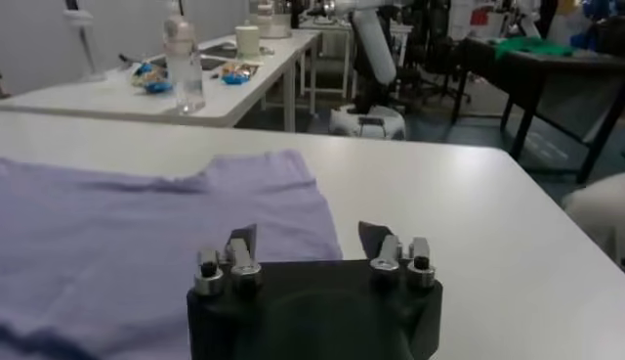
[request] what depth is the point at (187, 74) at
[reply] 0.736 m
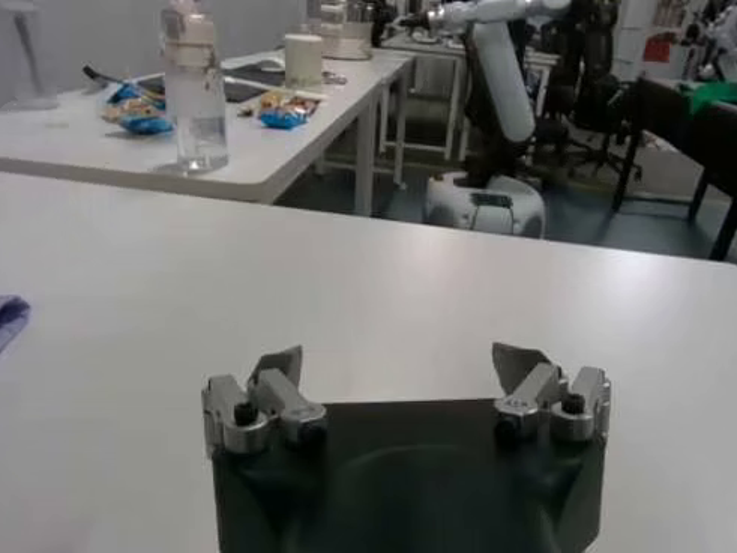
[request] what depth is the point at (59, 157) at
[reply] 0.721 m
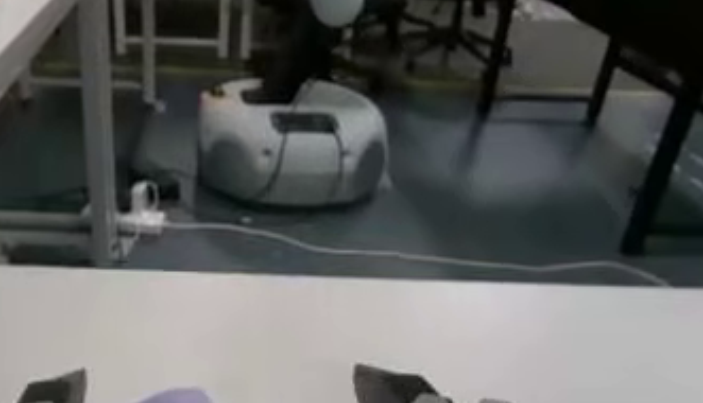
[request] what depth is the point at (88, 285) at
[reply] 0.308 m
